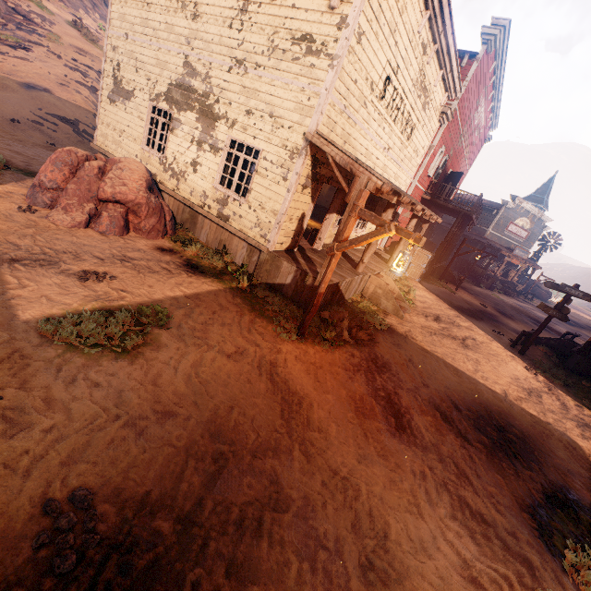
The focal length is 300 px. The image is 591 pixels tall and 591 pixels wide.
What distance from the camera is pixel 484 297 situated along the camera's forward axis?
22.8m

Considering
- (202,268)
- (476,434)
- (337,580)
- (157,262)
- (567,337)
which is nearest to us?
(337,580)

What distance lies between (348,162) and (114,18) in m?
11.0

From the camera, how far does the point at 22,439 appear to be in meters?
2.92

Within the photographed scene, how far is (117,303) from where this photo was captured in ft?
17.5

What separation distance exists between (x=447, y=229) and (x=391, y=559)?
3499 cm

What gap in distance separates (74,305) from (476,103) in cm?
2309

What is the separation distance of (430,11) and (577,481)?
39.8 ft

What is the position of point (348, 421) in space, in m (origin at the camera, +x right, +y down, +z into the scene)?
(0.88, 2.10, 4.91)

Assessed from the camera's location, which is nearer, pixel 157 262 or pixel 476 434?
pixel 476 434

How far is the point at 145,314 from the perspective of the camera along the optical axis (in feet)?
17.2

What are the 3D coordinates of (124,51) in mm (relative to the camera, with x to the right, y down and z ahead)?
(-6118, -8724, 10555)

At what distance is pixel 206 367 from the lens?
477 cm

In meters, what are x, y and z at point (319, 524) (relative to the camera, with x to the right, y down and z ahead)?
(0.27, 2.53, 3.27)

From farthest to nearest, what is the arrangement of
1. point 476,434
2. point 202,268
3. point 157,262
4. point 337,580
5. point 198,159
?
point 198,159
point 202,268
point 157,262
point 476,434
point 337,580

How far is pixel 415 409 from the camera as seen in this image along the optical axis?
234 inches

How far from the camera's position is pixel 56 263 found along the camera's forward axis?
5.70 meters

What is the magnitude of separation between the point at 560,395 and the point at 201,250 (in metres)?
12.5

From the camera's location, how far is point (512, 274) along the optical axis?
35781 millimetres

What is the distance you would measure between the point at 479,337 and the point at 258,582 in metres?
12.6

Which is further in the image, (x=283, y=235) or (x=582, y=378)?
(x=582, y=378)

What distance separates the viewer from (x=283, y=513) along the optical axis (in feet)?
10.6

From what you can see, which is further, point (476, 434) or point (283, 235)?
point (283, 235)
